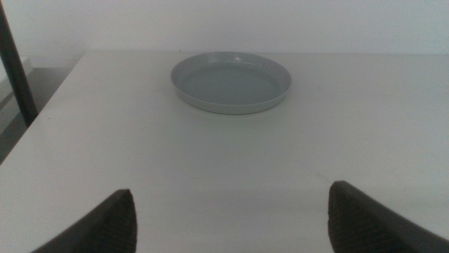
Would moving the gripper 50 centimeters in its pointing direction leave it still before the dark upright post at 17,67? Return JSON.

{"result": false}

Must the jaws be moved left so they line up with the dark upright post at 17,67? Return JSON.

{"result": true}

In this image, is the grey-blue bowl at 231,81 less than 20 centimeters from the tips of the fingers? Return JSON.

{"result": false}

